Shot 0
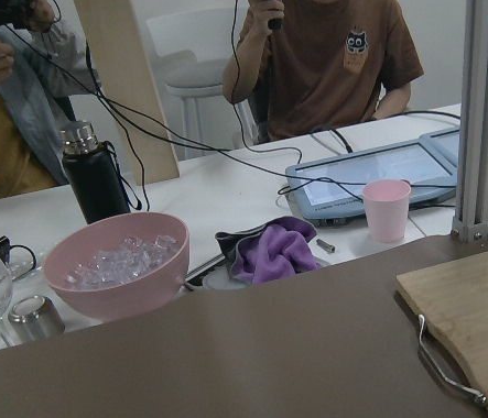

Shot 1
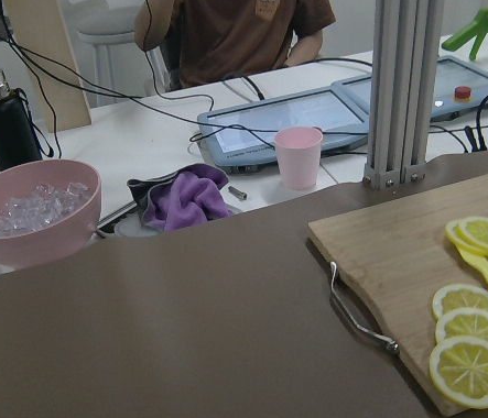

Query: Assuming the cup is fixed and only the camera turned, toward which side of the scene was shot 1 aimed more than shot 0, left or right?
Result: Right.
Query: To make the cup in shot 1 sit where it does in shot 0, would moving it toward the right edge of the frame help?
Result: Yes.
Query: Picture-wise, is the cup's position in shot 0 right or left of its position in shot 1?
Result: Right.
